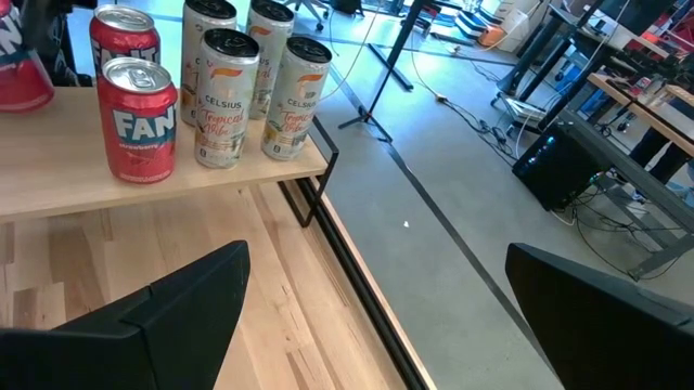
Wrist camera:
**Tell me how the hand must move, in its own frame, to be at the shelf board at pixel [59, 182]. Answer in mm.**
left: 308 millimetres / down: 55 millimetres / forward: 236 millimetres

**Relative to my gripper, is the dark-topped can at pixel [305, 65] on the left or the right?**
left

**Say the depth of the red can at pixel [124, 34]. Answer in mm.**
358 millimetres

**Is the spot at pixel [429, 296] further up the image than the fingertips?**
no

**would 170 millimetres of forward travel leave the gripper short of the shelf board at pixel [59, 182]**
yes

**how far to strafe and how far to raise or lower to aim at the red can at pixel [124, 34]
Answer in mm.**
left: 247 millimetres / up: 86 millimetres

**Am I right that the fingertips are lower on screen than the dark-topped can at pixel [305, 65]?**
yes

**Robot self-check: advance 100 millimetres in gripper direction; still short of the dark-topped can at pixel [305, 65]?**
yes

